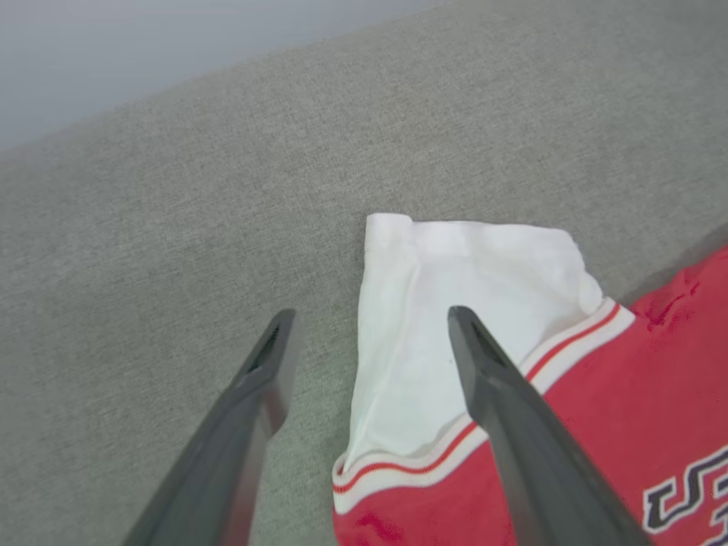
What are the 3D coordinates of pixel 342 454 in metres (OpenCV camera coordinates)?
(-0.011, 0.090, 0.187)

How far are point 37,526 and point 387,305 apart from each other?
8.21 inches

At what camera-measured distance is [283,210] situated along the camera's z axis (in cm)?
21.2

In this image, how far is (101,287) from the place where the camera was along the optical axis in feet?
0.67

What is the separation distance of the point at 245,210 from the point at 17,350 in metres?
0.14

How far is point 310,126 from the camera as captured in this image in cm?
22.7

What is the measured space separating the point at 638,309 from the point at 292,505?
21.1 centimetres

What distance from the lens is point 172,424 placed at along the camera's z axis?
0.625 feet

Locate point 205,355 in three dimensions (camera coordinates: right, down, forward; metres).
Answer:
(-0.082, 0.043, 0.196)

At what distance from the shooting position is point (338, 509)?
0.18 meters

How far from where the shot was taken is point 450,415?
18.7cm

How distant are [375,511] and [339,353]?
77 mm

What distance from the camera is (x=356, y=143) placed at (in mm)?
223

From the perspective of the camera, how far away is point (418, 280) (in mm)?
198

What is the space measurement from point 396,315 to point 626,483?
148mm

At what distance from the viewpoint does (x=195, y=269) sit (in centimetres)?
20.5

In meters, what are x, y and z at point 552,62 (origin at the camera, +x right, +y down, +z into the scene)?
(0.130, -0.146, 0.243)

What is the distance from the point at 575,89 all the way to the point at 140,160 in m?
0.28
